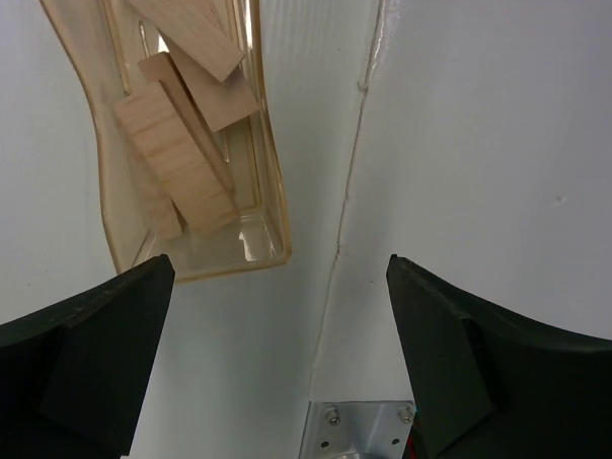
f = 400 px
- the light-tan wood block at pixel (148, 117) side relative to gripper (left/right): left
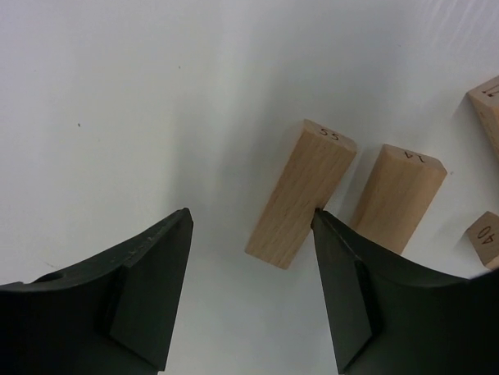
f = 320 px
- the light-tan wood block at pixel (321, 157) side relative to gripper (left/right): right
